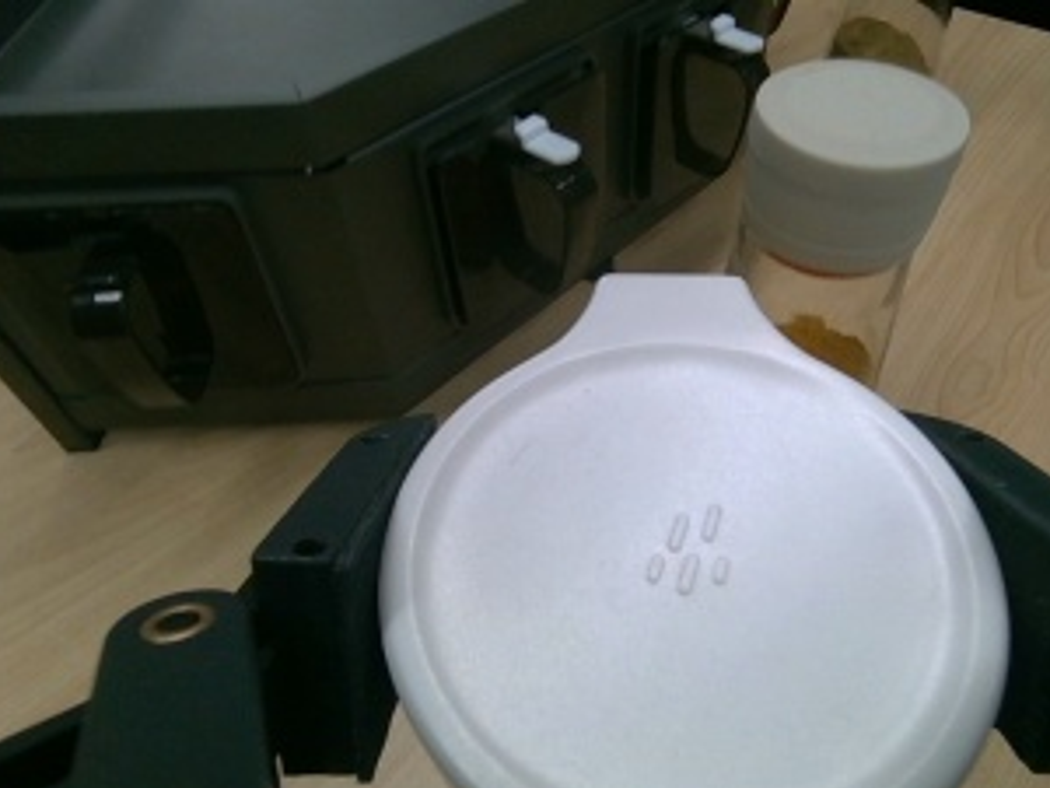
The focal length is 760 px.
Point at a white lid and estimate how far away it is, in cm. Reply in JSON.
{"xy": [691, 586], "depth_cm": 7.8}
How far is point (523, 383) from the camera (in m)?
0.093
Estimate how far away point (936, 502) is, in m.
0.081
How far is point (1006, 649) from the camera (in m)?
0.074
